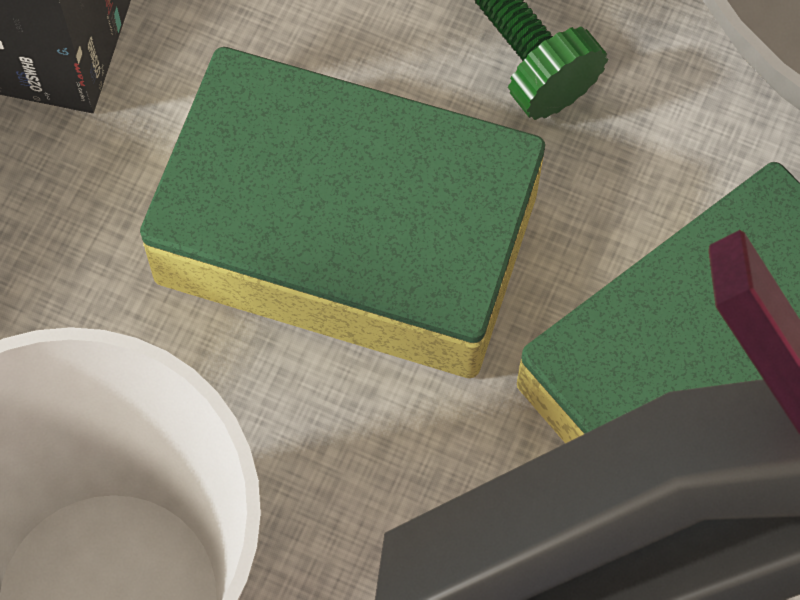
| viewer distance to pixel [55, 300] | 511 millimeters. |
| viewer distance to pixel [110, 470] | 472 millimeters. |
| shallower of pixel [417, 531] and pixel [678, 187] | Pixel [417, 531]. |
